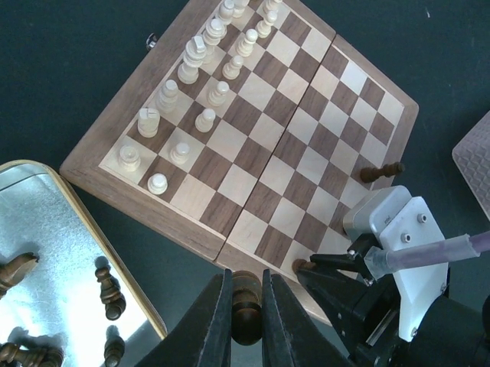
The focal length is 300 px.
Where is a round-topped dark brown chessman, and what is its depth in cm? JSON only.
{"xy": [247, 288], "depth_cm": 10.3}
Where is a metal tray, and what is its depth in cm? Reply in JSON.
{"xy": [53, 309], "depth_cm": 23.2}
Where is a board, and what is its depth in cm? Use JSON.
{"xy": [266, 186], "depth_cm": 28.6}
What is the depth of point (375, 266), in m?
0.164
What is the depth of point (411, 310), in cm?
17.0
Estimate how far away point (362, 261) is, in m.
0.170
